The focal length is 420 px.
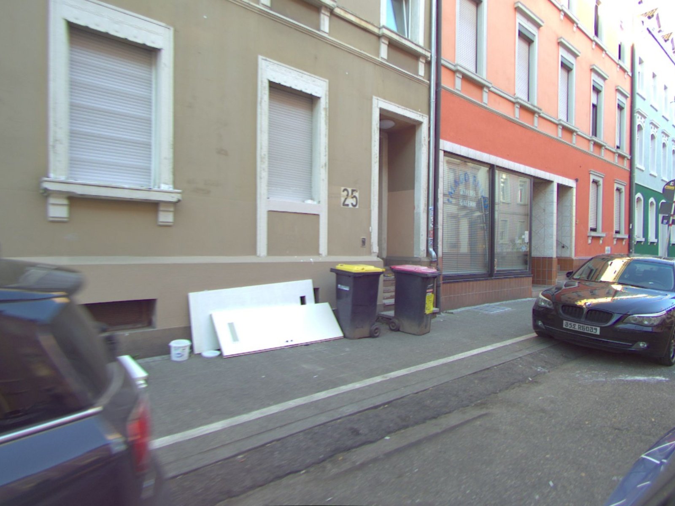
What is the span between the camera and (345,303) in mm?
6399

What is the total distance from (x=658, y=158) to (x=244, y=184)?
76.5 ft

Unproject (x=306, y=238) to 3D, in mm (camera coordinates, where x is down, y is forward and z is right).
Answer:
(-218, 6543, -499)

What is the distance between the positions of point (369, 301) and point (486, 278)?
5079 mm

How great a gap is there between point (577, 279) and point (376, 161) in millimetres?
4444

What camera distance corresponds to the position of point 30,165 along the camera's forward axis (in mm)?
4155

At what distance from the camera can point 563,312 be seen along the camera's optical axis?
21.5 ft

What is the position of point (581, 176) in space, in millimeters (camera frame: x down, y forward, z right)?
(-2458, 14415, 8157)

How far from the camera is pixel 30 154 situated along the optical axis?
4.15 m

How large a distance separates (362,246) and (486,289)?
4421 millimetres

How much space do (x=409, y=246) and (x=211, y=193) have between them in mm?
4652

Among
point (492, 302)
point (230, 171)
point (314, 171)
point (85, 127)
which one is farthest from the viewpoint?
point (492, 302)

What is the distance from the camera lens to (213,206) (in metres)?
5.53

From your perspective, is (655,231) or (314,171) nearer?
(314,171)

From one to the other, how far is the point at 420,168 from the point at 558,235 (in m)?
6.90

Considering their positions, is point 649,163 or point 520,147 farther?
point 649,163

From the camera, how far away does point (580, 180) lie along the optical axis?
47.1 feet

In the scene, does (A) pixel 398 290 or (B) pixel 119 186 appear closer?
(B) pixel 119 186

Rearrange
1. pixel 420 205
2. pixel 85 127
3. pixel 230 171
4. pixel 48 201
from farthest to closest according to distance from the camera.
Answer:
pixel 420 205
pixel 230 171
pixel 85 127
pixel 48 201

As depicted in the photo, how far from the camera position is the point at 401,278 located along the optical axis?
694 centimetres

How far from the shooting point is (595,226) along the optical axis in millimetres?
15803

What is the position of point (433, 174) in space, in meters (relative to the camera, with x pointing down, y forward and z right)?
(-1.55, 8.60, 1.94)

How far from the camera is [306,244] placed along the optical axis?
6.55 meters
